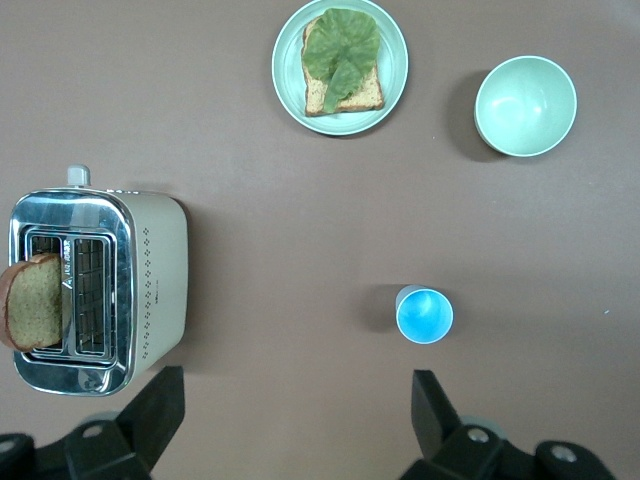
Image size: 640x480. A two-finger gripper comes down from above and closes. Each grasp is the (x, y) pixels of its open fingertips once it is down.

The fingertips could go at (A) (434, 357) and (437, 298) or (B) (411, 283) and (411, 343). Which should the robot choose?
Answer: B

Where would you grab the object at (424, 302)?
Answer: [[393, 323], [442, 289]]

